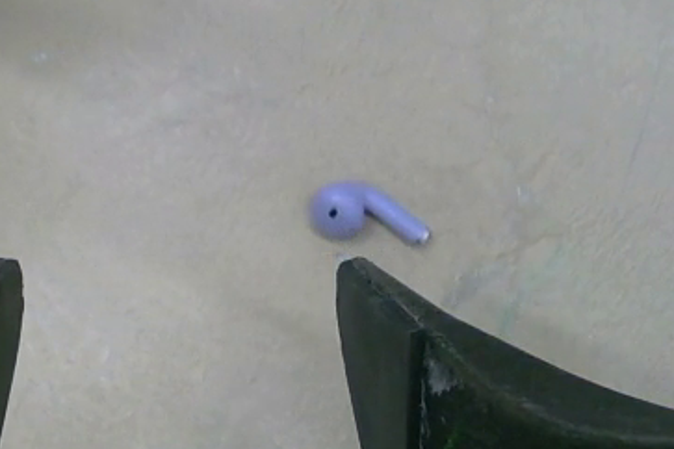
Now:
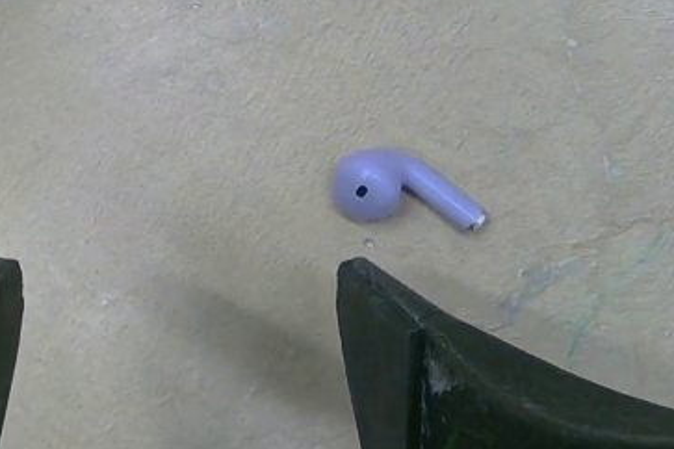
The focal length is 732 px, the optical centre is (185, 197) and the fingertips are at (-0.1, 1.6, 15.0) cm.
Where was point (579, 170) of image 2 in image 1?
[499, 197]
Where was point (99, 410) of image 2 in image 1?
[119, 401]
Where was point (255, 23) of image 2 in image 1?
[248, 83]
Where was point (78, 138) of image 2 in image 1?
[105, 175]
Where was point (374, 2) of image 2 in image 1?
[340, 69]
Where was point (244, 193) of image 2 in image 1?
[240, 218]
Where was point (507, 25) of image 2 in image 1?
[442, 86]
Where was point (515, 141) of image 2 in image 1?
[450, 175]
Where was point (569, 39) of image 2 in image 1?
[487, 97]
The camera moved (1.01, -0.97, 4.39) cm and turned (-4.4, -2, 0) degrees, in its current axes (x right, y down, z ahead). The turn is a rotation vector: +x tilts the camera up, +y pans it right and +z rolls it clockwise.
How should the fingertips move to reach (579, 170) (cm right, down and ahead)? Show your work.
Same point in image 1: (499, 197)
Lens distortion: small
With the camera's turn undone = (499, 197) rotated by (4.4, 2, 0) degrees = (531, 140)
Parallax in x = 531 − 579 = -48 px
Pixels from centre = 531 − 185 = 346 px
Depth = (focal length × move right − pixels from centre × move ahead) / parallax = (732 × 1.01 − 346 × 4.39) / (-48) = (739.32 − 1518.94) / (-48) = -779.62 / (-48) = 16.2 cm
Right of the camera = (x − centre x) × depth / focal length = (579 − 185) × 16.2 / 732 = 8.7 cm
Down from the camera = (y − centre y) × depth / focal length = (170 − 197) × 16.2 / 732 = -0.6 cm
From the fingertips = (right, down, depth) − fingertips = (8.7, -0.6, 16.2) − (-0.1, 1.6, 15.0) = (8.8, -2.2, 1.2) cm
Is that point where the fingertips would close? no
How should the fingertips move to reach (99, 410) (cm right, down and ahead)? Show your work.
Same point in image 1: (119, 401)
Lens distortion: small
With the camera's turn undone = (119, 401) rotated by (4.4, 2, 0) degrees = (146, 341)
Parallax in y = 341 − 410 = -69 px
Pixels from centre = 341 − 197 = 144 px
Depth = (focal length × move down − pixels from centre × move ahead) / parallax = (732 × (-0.97) − 144 × 4.39) / (-69) = (-710.04 − 632.16) / (-69) = -1342.2 / (-69) = 19.5 cm
Right of the camera = (x − centre x) × depth / focal length = (99 − 185) × 19.5 / 732 = -2.3 cm
Down from the camera = (y − centre y) × depth / focal length = (410 − 197) × 19.5 / 732 = 5.7 cm
From the fingertips = (right, down, depth) − fingertips = (-2.3, 5.7, 19.5) − (-0.1, 1.6, 15.0) = (-2.2, 4.1, 4.5) cm
Is that point where the fingertips would close? no
